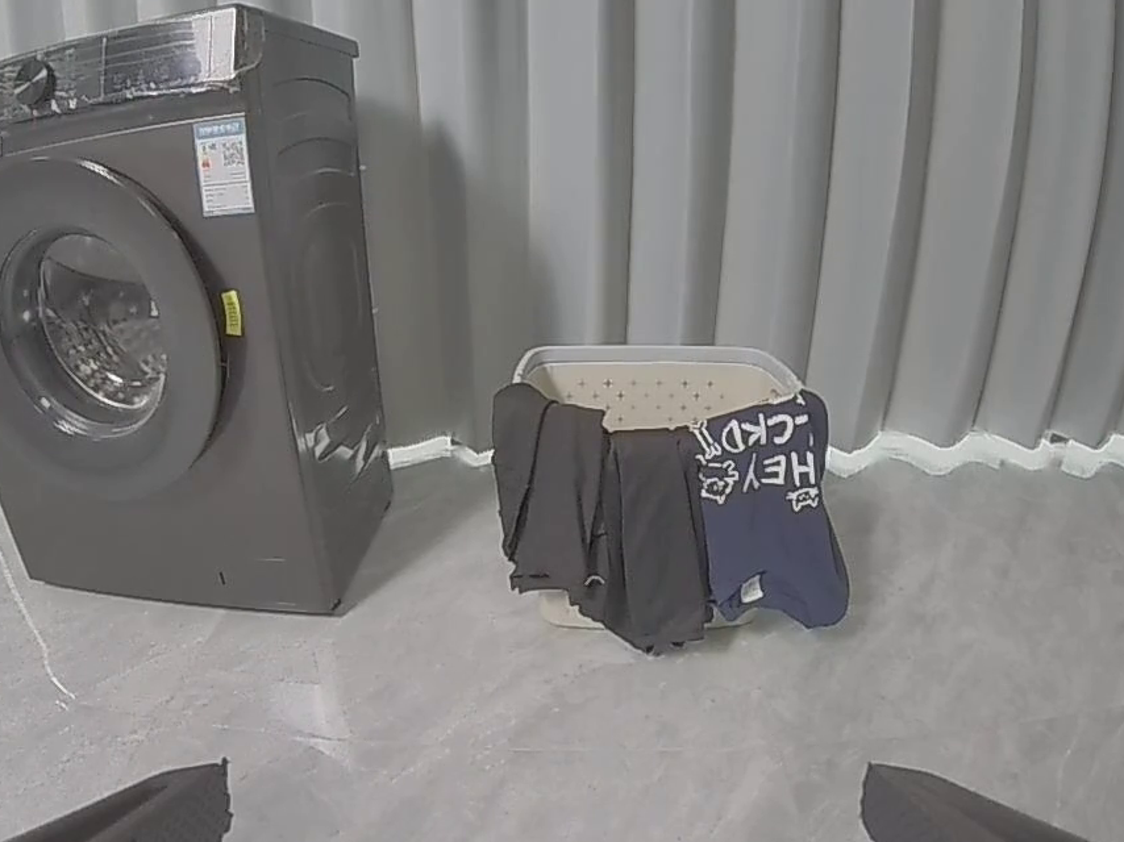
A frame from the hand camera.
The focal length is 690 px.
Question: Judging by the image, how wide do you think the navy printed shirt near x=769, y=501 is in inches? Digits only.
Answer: 6.0

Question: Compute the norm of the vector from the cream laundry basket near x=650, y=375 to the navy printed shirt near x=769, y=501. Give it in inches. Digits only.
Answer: 12.3

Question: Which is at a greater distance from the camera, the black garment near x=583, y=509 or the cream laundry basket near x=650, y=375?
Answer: cream laundry basket

